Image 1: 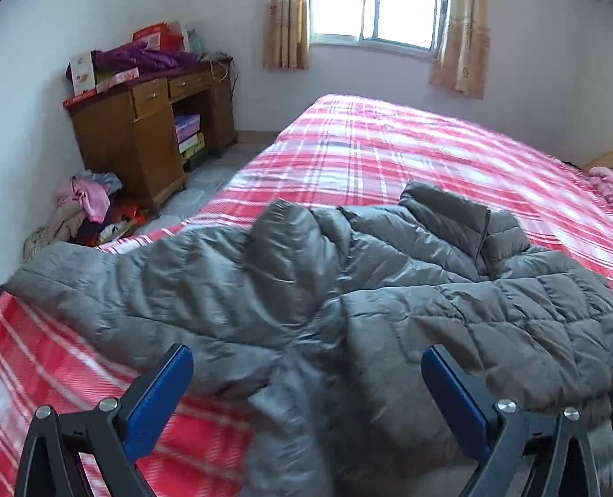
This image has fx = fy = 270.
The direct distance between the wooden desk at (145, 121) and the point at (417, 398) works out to 153.0 cm.
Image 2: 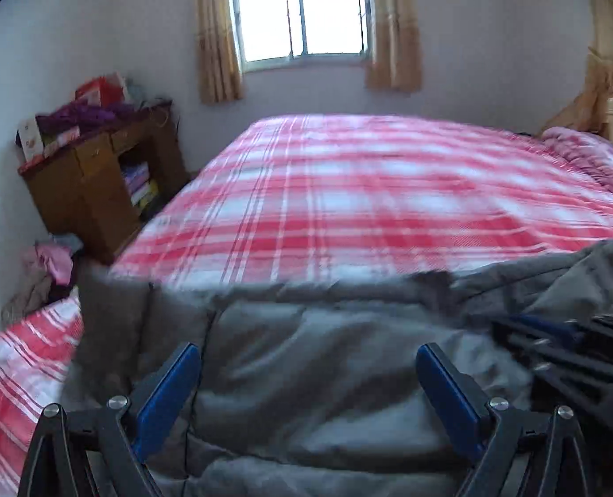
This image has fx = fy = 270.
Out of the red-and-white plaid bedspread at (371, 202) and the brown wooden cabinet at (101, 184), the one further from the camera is the brown wooden cabinet.
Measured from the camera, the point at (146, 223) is 169.4 cm away.
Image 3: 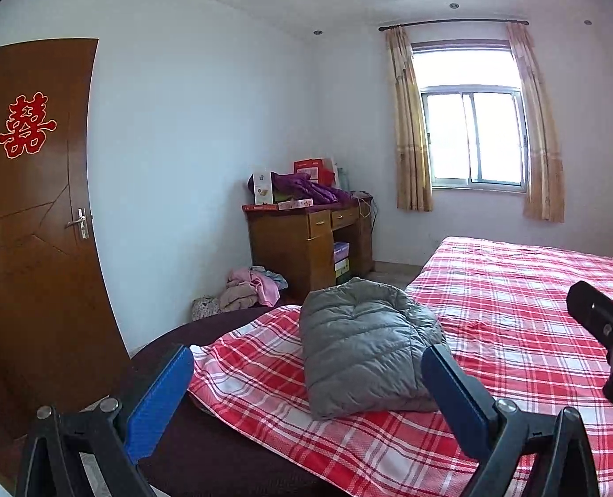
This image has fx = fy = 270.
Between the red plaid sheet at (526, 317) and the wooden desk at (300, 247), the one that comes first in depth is the red plaid sheet.
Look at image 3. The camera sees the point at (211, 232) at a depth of 190.3 cm.
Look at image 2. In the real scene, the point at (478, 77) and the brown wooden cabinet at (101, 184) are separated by 262.9 cm, point to point.
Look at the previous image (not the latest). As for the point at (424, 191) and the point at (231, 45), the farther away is the point at (231, 45).
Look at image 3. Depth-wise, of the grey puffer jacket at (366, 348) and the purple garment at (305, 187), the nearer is the grey puffer jacket.
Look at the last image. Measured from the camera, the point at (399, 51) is 205.7 cm away.
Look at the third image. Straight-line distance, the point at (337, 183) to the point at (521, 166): 180.7 cm.
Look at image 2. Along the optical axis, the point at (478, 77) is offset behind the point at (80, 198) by 41.7 cm.
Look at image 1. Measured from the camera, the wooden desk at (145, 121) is 112.4 cm away.
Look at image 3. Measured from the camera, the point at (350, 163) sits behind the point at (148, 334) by 121.5 cm.
